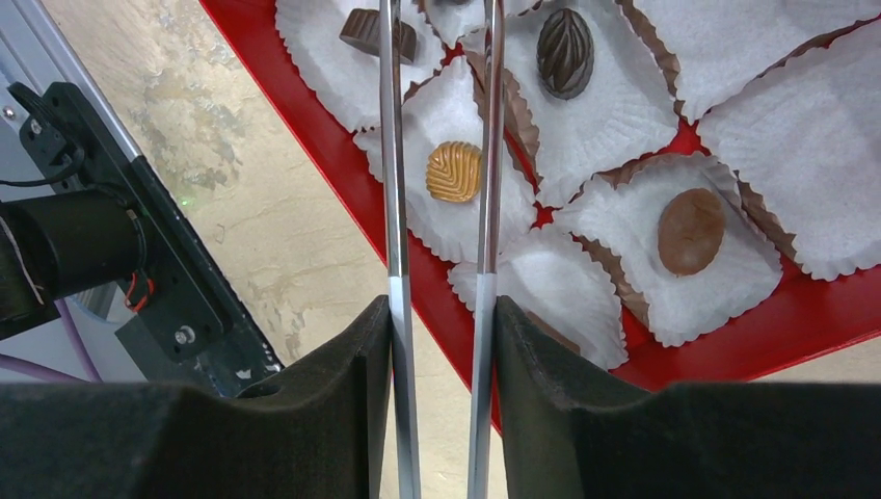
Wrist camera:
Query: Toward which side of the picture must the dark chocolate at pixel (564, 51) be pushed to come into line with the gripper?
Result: left
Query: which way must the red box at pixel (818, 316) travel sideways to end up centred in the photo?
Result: left
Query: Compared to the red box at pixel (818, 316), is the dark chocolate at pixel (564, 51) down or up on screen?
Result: up
